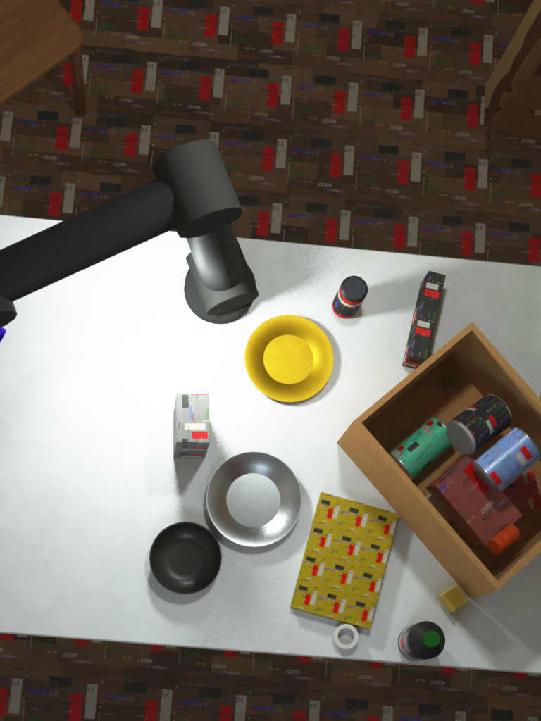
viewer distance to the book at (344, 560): 9.7 ft
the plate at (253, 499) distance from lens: 9.8 ft
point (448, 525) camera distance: 9.1 ft
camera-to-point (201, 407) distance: 9.3 ft
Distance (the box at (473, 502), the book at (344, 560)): 0.9 ft
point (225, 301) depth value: 9.6 ft
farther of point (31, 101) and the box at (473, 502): Point (31, 101)
